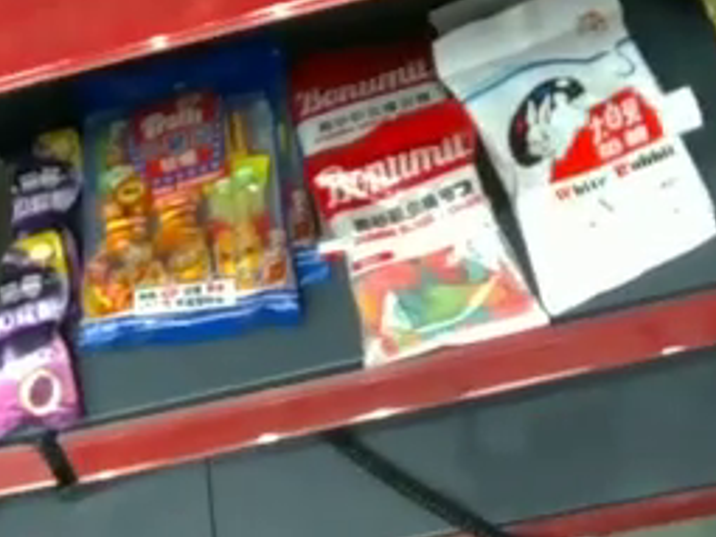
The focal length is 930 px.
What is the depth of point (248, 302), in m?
0.642
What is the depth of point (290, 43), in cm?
76.1
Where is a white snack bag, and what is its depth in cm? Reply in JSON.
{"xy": [543, 71], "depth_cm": 65.3}
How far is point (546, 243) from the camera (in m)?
0.627
